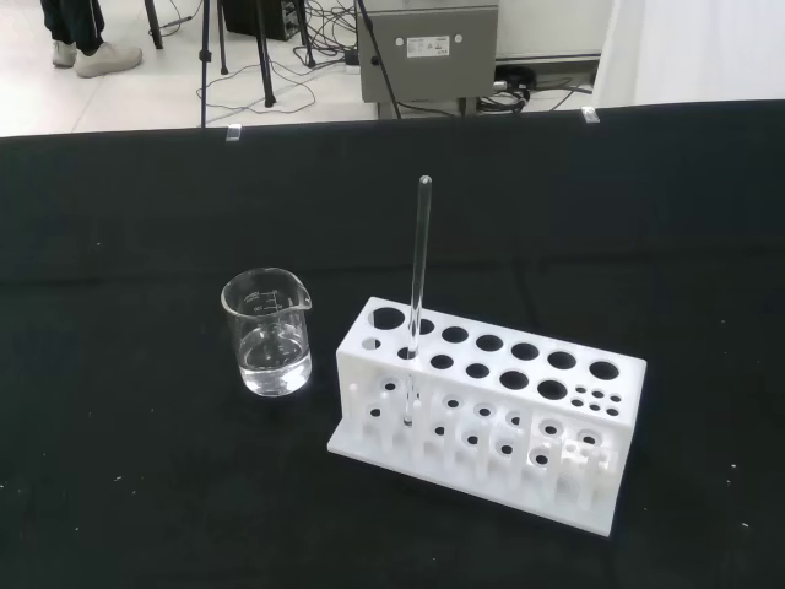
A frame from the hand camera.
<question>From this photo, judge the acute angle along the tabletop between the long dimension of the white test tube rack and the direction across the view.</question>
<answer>around 21 deg</answer>
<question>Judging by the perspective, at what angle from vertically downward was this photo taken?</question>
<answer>around 50 deg</answer>
